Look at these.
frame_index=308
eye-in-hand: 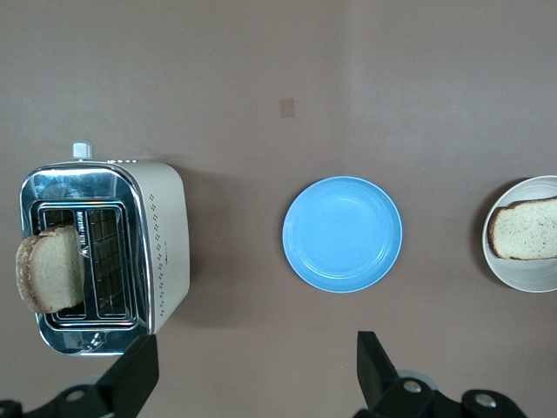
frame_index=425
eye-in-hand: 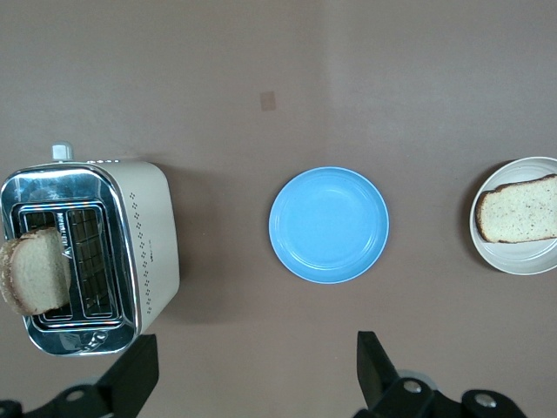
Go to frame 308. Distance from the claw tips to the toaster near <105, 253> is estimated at 35.9 centimetres.
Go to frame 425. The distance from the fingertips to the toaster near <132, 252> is 30.8 centimetres.
